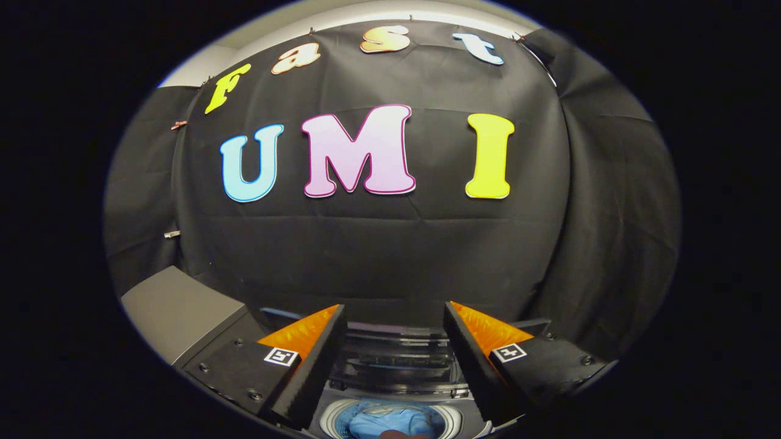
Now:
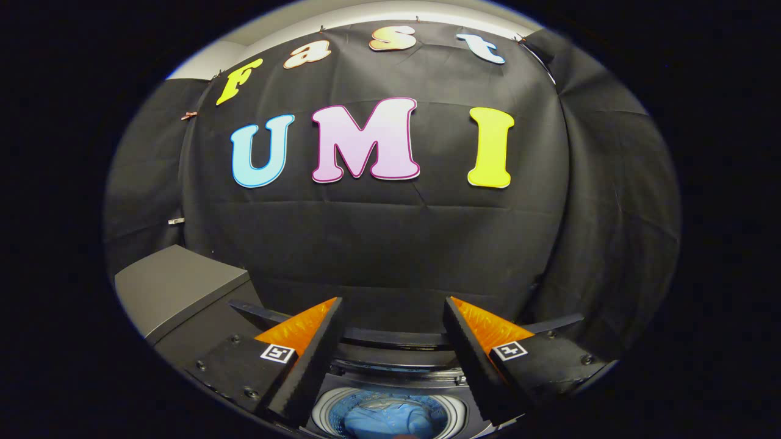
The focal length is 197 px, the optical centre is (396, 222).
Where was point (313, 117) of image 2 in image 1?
[303, 127]
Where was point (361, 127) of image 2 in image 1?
[353, 137]
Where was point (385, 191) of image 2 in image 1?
[380, 206]
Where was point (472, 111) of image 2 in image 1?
[470, 117]
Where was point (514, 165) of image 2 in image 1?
[513, 174]
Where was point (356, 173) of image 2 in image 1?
[349, 187]
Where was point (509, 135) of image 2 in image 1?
[508, 143]
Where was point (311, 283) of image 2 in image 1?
[310, 296]
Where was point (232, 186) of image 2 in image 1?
[225, 201]
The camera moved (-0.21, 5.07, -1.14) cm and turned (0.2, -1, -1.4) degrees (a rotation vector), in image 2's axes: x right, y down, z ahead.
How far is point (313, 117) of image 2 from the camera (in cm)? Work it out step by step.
Match in image 1: (303, 127)
Lens distortion: too large to triangulate
Estimated depth: about 53.3 cm
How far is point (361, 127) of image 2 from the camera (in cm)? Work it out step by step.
Match in image 1: (353, 137)
Lens distortion: too large to triangulate
Estimated depth: about 53.4 cm
